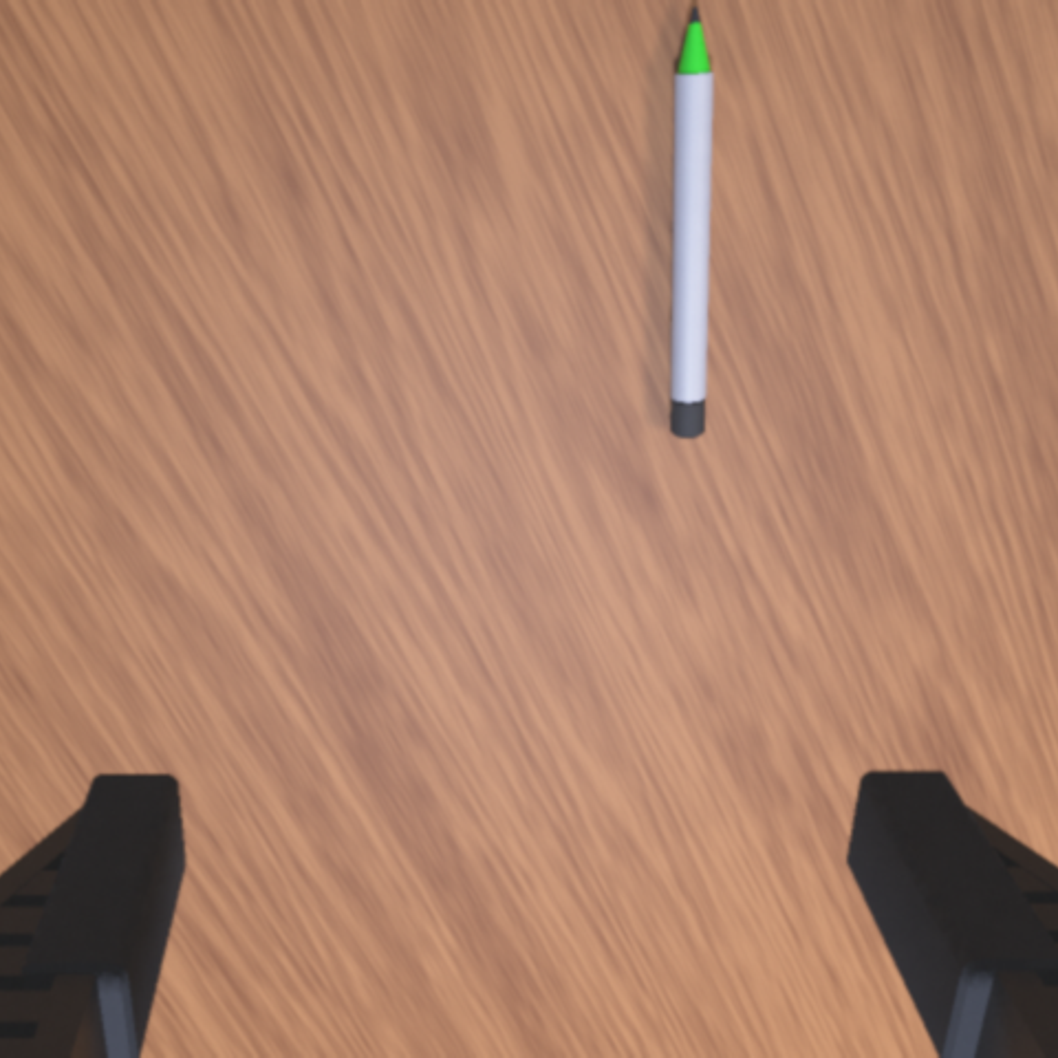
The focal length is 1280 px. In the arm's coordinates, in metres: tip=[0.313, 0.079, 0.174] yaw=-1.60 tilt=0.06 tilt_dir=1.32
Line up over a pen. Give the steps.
Pen: pixel (691, 234)
Spot straight below the gripper: (504, 280)
Error right in the image ≈ 0.045 m
Error up in the image ≈ 0.013 m
Image right, in the arm's axes = (cos(yaw), sin(yaw)) = (cos(-1.60), sin(-1.60)) = (-0.029, -1.000)
Image up, in the arm's axes = (-sin(yaw), cos(yaw)) = (1.000, -0.029)
Move = error right × image right + error up × image up = 0.045 × (-0.029, -1.000) + 0.013 × (1.000, -0.029) = (0.012, -0.045) m
New position = tip + move = (0.313, 0.079) + (0.012, -0.045) = (0.325, 0.034) m
Distance to move = √(0.012² + (-0.045)²) = 0.047 m
Already lined up (within 0.02 m)? 0.047 ≥ 0.02, so no
